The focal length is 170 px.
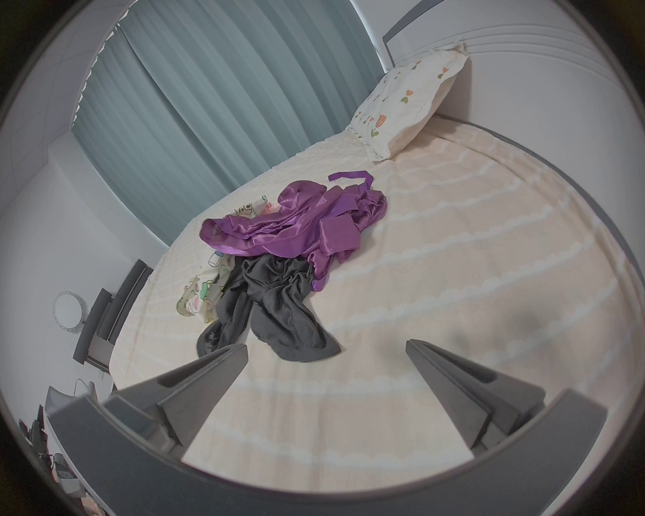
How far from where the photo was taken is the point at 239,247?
26.9cm

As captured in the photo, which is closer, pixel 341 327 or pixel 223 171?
pixel 341 327

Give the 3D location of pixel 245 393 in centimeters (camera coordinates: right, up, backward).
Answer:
(-10.9, -19.2, -19.8)

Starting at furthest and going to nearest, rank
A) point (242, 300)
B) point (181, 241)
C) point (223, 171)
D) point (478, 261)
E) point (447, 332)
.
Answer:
point (223, 171) → point (181, 241) → point (242, 300) → point (478, 261) → point (447, 332)

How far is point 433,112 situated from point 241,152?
1486 mm

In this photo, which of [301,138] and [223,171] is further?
[223,171]

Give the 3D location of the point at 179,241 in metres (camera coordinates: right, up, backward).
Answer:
(-1.129, 0.137, -1.140)

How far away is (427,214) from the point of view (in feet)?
0.845

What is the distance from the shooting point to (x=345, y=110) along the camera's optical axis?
1.058m

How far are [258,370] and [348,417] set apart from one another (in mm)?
141

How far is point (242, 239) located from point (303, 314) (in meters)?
0.178

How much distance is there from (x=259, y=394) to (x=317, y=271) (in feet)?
0.640

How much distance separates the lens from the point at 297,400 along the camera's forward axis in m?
0.169

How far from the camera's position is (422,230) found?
243mm

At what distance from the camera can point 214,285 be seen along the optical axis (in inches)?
12.09

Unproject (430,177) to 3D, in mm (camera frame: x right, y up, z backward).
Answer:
(230, 170, -311)

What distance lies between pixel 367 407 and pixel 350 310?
115mm

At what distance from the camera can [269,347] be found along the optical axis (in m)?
0.234

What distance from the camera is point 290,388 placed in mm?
182

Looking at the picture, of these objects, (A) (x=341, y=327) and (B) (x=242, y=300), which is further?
(B) (x=242, y=300)

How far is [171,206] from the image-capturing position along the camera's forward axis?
1714 millimetres

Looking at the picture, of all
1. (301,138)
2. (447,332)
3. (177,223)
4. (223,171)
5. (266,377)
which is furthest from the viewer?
(177,223)

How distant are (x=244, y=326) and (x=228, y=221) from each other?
0.201 metres
